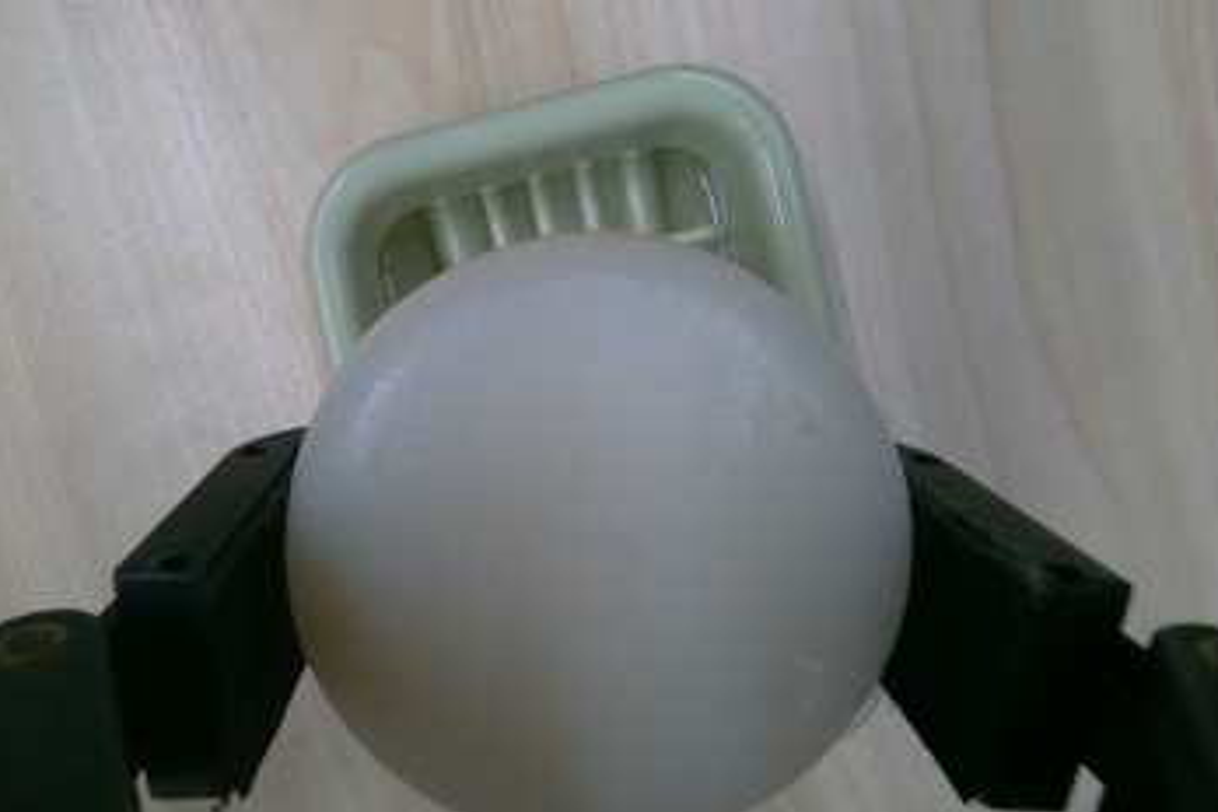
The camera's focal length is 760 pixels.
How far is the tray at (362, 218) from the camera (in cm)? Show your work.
Actual size ~ 8.2 cm
Edge pixels: (310, 231), (806, 197)
Size in the image = sqrt((806 - 310)**2 + (231 - 197)**2) = 497 px
Distance = focal length * actual size / size in the image = 760 * 8.2 / 497 = 12.5 cm
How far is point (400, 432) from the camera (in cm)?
7.1
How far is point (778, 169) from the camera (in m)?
0.122
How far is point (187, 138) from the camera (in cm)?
16.1
